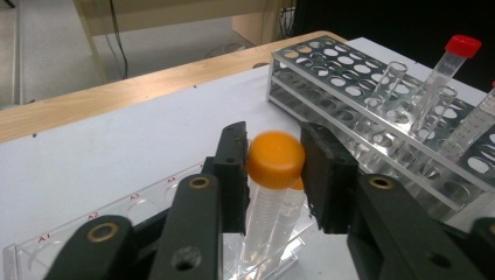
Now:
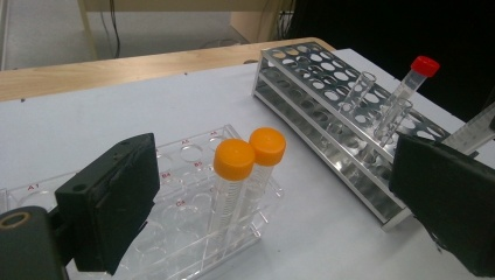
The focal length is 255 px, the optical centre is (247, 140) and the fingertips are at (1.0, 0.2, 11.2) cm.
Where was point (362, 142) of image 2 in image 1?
[397, 140]
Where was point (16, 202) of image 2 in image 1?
[29, 256]
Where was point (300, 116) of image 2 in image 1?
[321, 116]
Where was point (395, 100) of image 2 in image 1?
[431, 89]
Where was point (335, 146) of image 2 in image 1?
[365, 146]
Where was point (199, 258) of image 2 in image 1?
out of view
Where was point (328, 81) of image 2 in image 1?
[348, 75]
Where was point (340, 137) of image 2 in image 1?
[370, 135]
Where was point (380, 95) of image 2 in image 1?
[409, 84]
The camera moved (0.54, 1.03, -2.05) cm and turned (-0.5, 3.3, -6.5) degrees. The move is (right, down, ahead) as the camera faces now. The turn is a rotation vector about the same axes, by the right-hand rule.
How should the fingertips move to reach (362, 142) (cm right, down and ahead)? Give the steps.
Same point in image 1: (397, 140)
Lens distortion: small
Without the rotation = (397, 140) rotated by (0.5, -3.3, 6.5) degrees = (377, 153)
Shift in x = 377 − 362 = 15 px
Pixels from centre = 377 − 247 = 130 px
Depth = (focal length × move right − pixels from centre × move ahead) ÷ shift = (255 × 0.54 − 130 × (-2.05)) ÷ 15 = (137.7 − (-266.5)) ÷ 15 = 404.2 ÷ 15 = 26.9 cm
Right of the camera = (x − centre x) × depth ÷ focal length = (362 − 247) × 26.9 ÷ 255 = 12.1 cm
Down from the camera = (y − centre y) × depth ÷ focal length = (142 − 140) × 26.9 ÷ 255 = 0.2 cm
Offset = (right, down, depth) − fingertips = (12.1, 0.2, 26.9) − (1.0, 0.2, 11.2) = (11.1, 0.0, 15.7) cm
If I closed now, would that point be between the fingertips? no
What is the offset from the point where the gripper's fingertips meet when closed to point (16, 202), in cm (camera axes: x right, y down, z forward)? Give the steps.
Same point in image 1: (29, 256)
Lens distortion: small
Without the rotation = (29, 256) rotated by (0.5, -3.3, 6.5) degrees = (-9, 232)
Shift in y = 232 − 202 = 30 px
Pixels from centre = 232 − 140 = 92 px
Depth = (focal length × move down − pixels from centre × move ahead) ÷ shift = (255 × 1.03 − 92 × (-2.05)) ÷ 30 = (262.65 − (-188.6)) ÷ 30 = 451.25 ÷ 30 = 15.0 cm
Right of the camera = (x − centre x) × depth ÷ focal length = (16 − 247) × 15.0 ÷ 255 = -13.6 cm
Down from the camera = (y − centre y) × depth ÷ focal length = (202 − 140) × 15.0 ÷ 255 = 3.6 cm
Offset = (right, down, depth) − fingertips = (-13.6, 3.6, 15.0) − (1.0, 0.2, 11.2) = (-14.6, 3.4, 3.8) cm
If I closed now, would that point be between the fingertips? no
